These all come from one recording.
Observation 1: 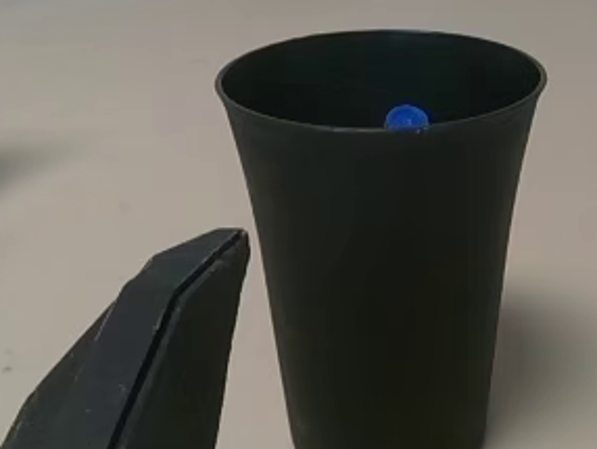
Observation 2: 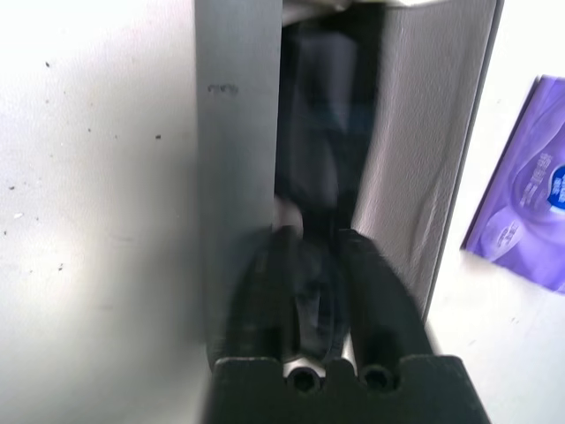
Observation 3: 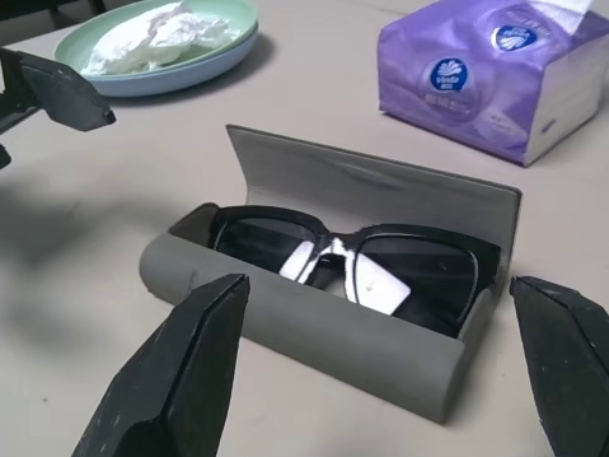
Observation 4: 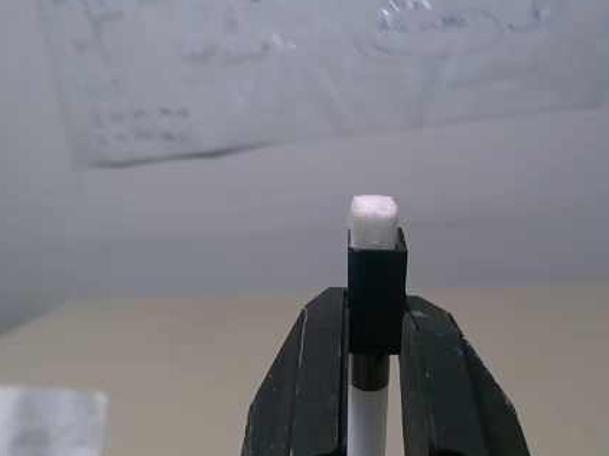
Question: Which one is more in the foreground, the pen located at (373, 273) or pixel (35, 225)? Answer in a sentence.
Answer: Between the pen located at (373, 273) and pixel (35, 225), the one closer to the camera is the pen located at (373, 273).

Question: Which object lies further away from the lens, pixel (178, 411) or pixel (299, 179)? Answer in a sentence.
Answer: Depth comparison of pixel (178, 411) and pixel (299, 179): the farther is pixel (299, 179).

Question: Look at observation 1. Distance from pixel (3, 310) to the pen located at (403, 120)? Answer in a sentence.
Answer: A string stretched from the pen located at (403, 120) to pixel (3, 310) would measure 21.6 centimeters.

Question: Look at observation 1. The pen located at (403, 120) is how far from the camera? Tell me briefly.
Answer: The pen located at (403, 120) sits 18.2 centimeters from the camera.

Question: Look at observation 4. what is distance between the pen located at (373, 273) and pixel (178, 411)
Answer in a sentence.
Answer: The segment joining the pen located at (373, 273) and pixel (178, 411) has a length of 59.9 centimeters.

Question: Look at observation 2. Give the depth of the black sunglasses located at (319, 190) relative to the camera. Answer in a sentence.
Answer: The depth of the black sunglasses located at (319, 190) is 14.1 centimeters.

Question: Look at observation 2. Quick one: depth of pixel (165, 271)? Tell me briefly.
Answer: The distance from the camera to pixel (165, 271) is 14.3 centimeters.

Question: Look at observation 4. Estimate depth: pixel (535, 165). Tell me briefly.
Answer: Along the camera's viewing axis, pixel (535, 165) is 122.4 centimeters out.

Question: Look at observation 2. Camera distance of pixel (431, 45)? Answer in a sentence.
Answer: From where the picture was taken, pixel (431, 45) is about 12.1 centimeters away.

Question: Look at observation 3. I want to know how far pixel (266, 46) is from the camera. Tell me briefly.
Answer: The distance from the camera to pixel (266, 46) is 51.7 centimeters.

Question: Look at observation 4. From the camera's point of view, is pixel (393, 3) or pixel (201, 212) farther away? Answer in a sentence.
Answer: Looking at pixel (201, 212) and pixel (393, 3), the one further back is pixel (201, 212).

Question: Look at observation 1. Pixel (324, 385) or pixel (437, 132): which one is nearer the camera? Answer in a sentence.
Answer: In the depth comparison of pixel (324, 385) and pixel (437, 132), the closer one is pixel (437, 132).

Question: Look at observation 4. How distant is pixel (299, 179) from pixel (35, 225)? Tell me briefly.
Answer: Pixel (35, 225) and pixel (299, 179) are 77.0 centimeters apart.

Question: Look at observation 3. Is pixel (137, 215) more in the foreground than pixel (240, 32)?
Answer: yes

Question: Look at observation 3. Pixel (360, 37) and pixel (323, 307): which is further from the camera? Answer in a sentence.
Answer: Between pixel (360, 37) and pixel (323, 307), the one lying at greater depth is pixel (360, 37).

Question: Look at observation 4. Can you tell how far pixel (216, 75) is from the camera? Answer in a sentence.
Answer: The estimated depth of pixel (216, 75) from the camera is 132.3 centimeters.

